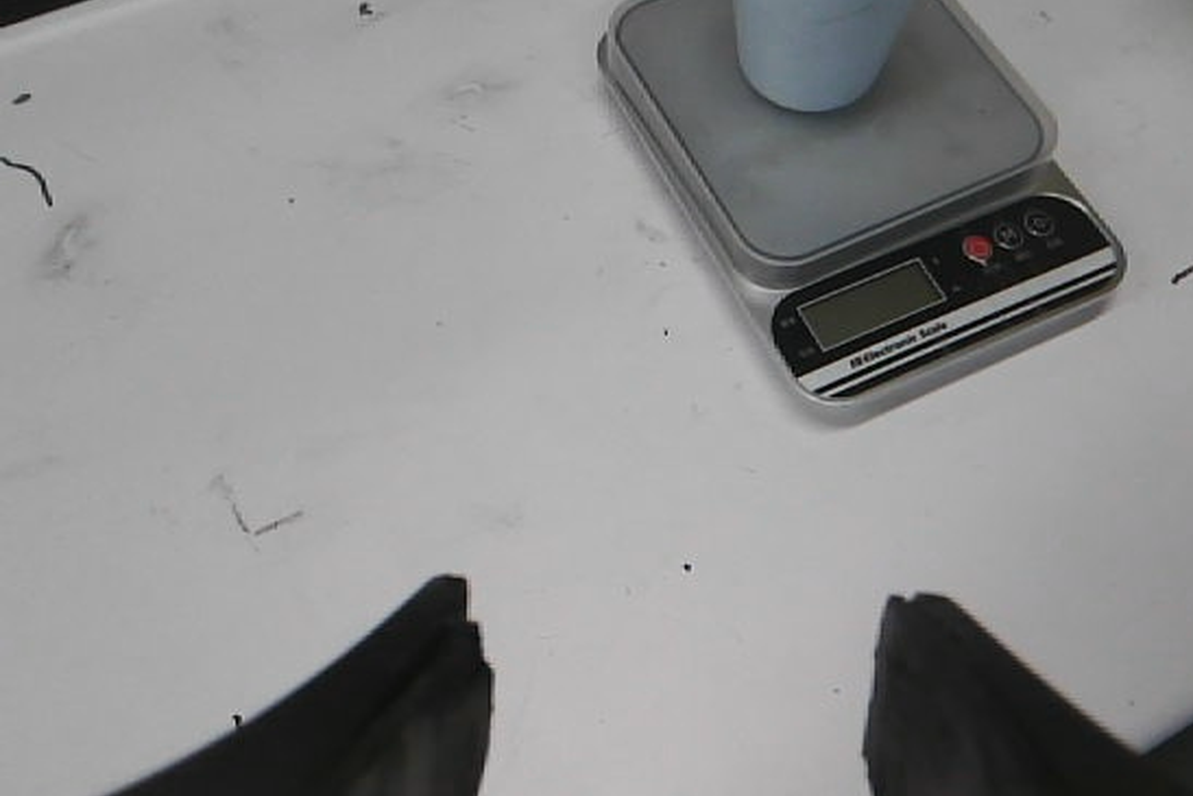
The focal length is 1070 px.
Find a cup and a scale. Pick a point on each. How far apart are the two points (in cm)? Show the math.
Cup: at (825, 18), depth ≈ 36.8 cm
Scale: at (873, 158), depth ≈ 41.3 cm
Difference in the image plane ≈ 4.4 cm
Depth difference = 41.3 - 36.8 = 4.5 cm
Distance = sqrt(difference in the image plane^2 + depth difference^2) = sqrt(4.4^2 + 4.5^2) = 6.3 cm
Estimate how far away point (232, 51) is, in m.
0.472
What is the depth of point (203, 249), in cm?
42.4
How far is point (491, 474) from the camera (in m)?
0.385
